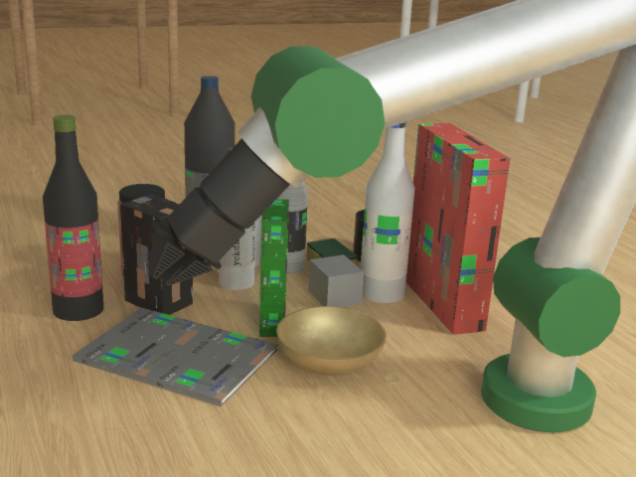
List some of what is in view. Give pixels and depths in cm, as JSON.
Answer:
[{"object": "bottle", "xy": [72, 231], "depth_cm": 116.8}, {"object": "bowl", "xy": [331, 339], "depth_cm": 118.8}]

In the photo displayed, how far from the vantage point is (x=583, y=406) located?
3.327 feet

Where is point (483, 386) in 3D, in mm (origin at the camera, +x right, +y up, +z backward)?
(217, -193, -1070)

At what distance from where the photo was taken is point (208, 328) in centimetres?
120.1

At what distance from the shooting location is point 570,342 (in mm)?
977

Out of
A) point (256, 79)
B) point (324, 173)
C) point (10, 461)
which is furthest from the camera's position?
point (10, 461)

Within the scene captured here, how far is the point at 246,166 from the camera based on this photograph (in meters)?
0.813

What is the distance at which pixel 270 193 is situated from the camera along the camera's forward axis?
0.826 m

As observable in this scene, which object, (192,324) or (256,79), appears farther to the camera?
(192,324)

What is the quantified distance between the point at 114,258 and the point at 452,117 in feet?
4.519

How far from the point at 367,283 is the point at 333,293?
2.73 inches

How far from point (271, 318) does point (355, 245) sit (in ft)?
1.080

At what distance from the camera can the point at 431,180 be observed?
49.95 inches

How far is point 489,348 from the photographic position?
120.4cm

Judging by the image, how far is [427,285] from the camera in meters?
1.311

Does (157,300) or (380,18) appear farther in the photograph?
(380,18)

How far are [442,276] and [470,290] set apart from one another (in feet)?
0.190

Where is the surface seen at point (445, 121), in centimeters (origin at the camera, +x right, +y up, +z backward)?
(38.3, 35.0, -245.3)
